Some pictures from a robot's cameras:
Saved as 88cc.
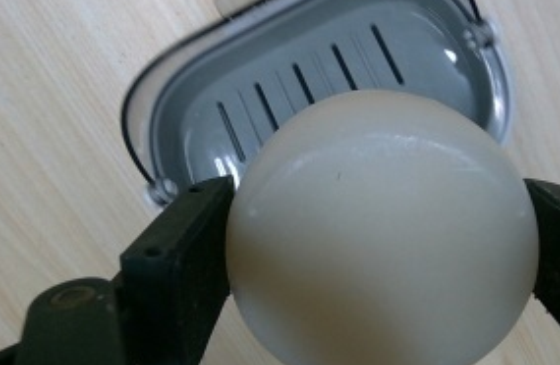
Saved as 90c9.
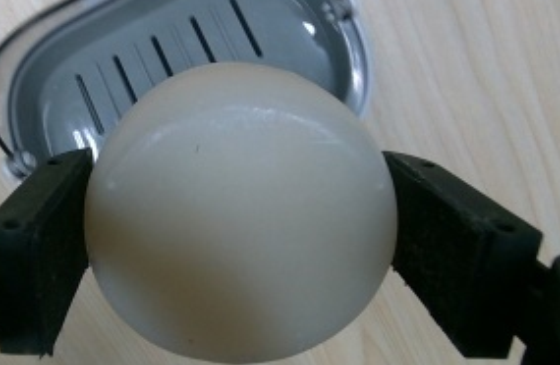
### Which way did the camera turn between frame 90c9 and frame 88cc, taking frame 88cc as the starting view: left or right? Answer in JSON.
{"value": "right"}

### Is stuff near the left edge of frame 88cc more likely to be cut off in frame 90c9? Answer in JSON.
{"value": "yes"}

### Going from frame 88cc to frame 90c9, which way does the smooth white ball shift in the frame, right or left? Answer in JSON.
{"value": "left"}

